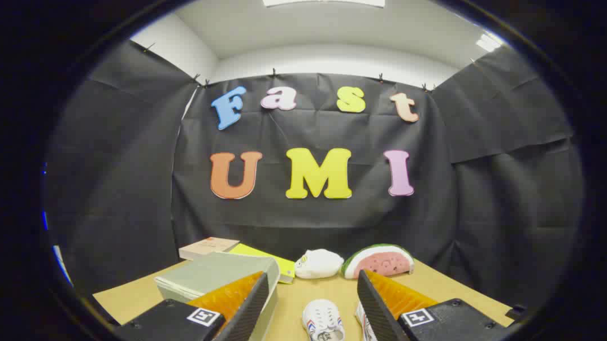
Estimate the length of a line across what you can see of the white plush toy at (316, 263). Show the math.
Physical size ≈ 17.7 cm
Endpoints: (295, 263), (342, 263)
Size in pixels = 342 − 295 = 47 px
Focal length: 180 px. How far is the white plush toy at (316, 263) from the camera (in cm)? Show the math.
Distance from the camera = focal length × physical size ÷ size in pixels = 180 × 17.7 ÷ 47 = 67.8 cm
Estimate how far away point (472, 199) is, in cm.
77.1
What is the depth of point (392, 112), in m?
1.003
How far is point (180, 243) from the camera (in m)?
0.851
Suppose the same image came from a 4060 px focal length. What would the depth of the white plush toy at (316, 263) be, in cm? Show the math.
Distance from the camera = focal length × physical size ÷ size in pixels = 4060 × 17.7 ÷ 47 = 1529.0 cm
